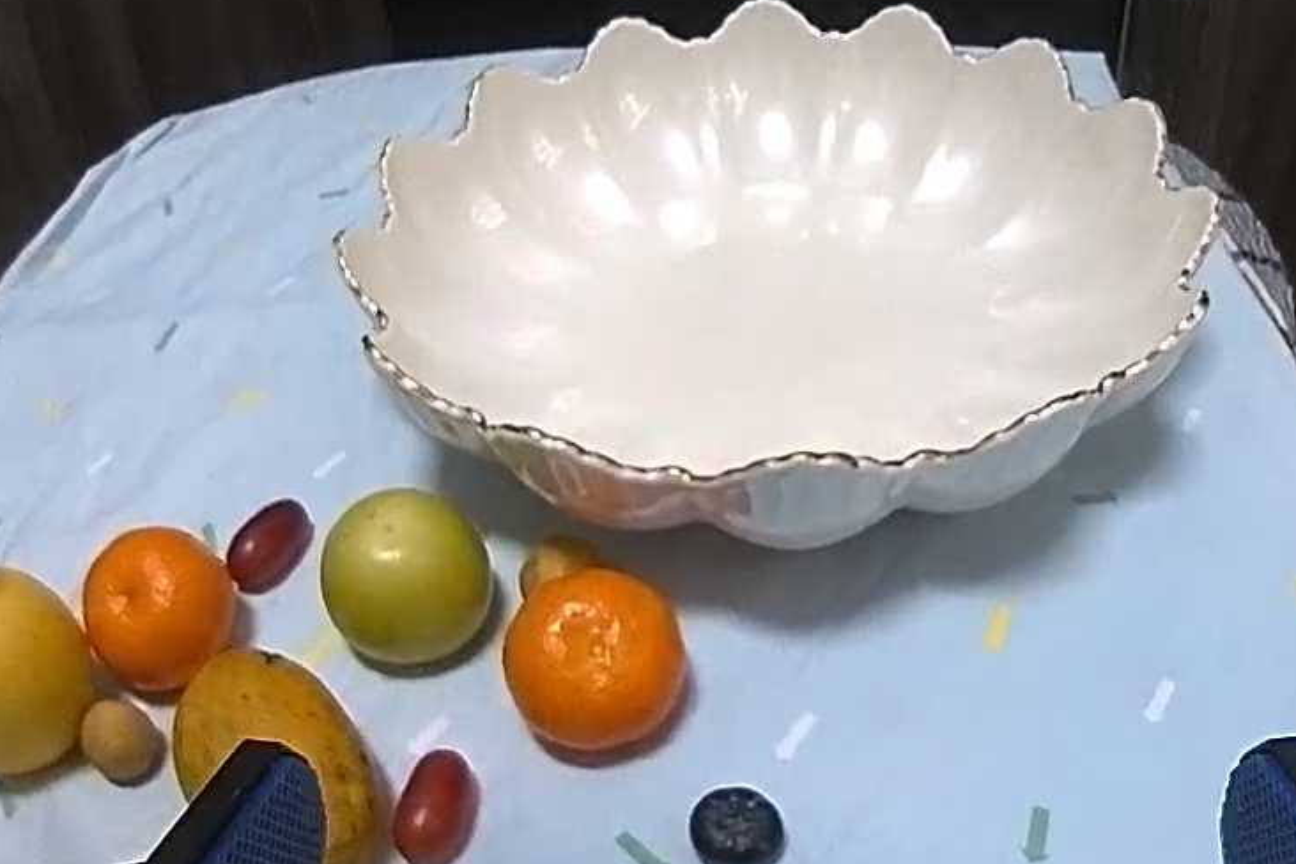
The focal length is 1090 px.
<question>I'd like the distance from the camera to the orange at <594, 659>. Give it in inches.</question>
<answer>Looks like 9.8 in.</answer>
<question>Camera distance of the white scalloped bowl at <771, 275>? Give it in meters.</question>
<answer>Roughly 0.405 m.</answer>
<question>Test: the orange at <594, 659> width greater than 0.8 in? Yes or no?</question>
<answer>Yes.</answer>
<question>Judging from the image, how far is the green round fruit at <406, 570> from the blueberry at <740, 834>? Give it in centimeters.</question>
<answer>Close to 10.8 cm.</answer>
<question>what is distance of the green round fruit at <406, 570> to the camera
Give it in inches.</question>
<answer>About 10.5 in from the camera.</answer>
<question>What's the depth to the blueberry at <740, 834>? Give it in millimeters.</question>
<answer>That's 236 mm.</answer>
